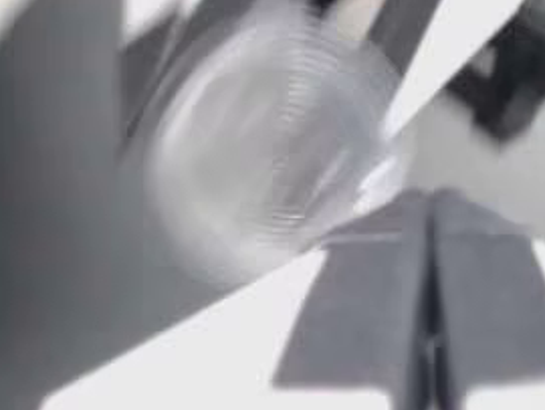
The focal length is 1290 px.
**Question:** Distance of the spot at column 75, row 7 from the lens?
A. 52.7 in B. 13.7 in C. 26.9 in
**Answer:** B

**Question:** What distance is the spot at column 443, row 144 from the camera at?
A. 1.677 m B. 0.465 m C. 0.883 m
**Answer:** B

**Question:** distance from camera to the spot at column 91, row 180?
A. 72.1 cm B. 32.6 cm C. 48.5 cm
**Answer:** B

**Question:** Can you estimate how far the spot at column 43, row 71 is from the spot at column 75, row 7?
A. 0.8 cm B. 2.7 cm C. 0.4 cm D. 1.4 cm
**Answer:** B

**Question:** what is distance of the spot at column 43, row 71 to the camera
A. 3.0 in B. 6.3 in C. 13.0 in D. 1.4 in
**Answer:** C

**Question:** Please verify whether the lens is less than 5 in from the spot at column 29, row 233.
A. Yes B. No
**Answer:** B

